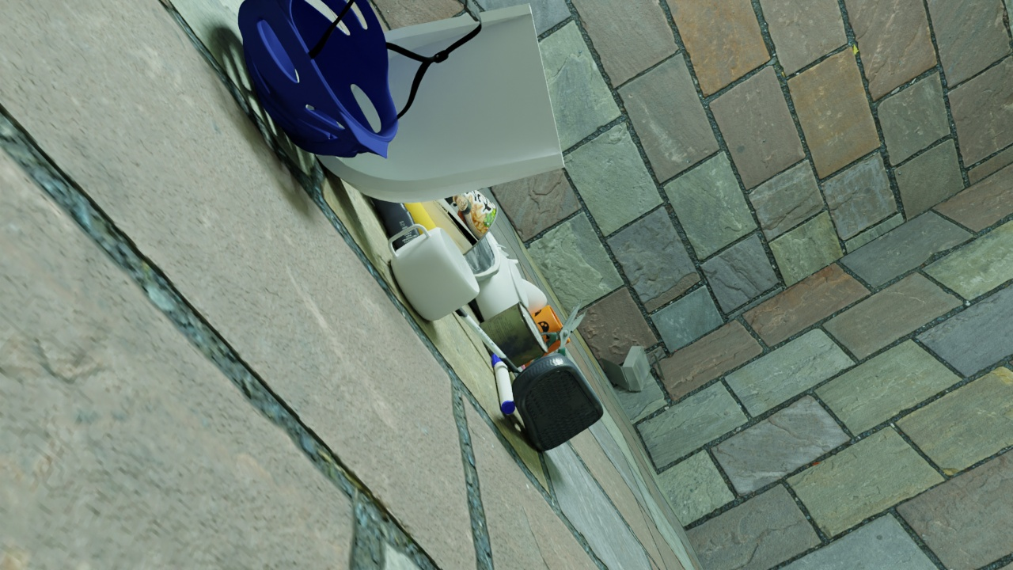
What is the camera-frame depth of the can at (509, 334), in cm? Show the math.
Edge pixels: (500, 311), (528, 364)
Actual span across the view: about 9.0 cm
Span in pixels = sqrt((528 - 500)^2 + (364 - 311)^2) = 60 px
Focal length: about 730 px
Depth = focal length * actual span / span in pixels = 730 * 9.0 / 60 = 109.5 cm
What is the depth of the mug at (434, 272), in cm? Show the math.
Edge pixels: (406, 228), (454, 311)
Actual span across the view: about 10.9 cm
Span in pixels = sqrt((454 - 406)^2 + (311 - 228)^2) = 96 px
Depth = focal length * actual span / span in pixels = 730 * 10.9 / 96 = 82.9 cm
